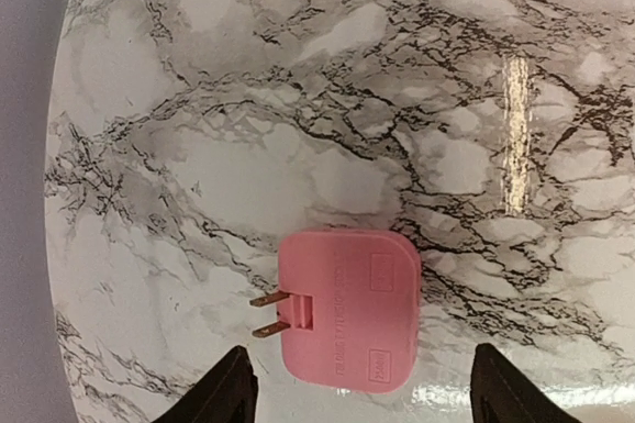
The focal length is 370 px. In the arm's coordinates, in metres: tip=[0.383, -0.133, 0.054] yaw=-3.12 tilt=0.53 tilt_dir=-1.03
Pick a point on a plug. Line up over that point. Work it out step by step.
Plug: at (345, 298)
Going straight down, the gripper lands at: (389, 321)
Error right in the picture ≈ -0.017 m
Error up in the picture ≈ 0.008 m
Picture right, in the arm's axes = (cos(yaw), sin(yaw)) = (cos(-3.12), sin(-3.12)) = (-1.000, -0.022)
Picture up, in the arm's axes = (-sin(yaw), cos(yaw)) = (0.022, -1.000)
Move = error right × picture right + error up × picture up = -0.017 × (-1.000, -0.022) + 0.008 × (0.022, -1.000) = (0.017, -0.008) m
New position = tip + move = (0.383, -0.133) + (0.017, -0.008) = (0.400, -0.141) m
Length of the move = √(0.017² + (-0.008)²) = 0.019 m
Lined up already (within 0.02 m)? 0.019 < 0.02, so yes
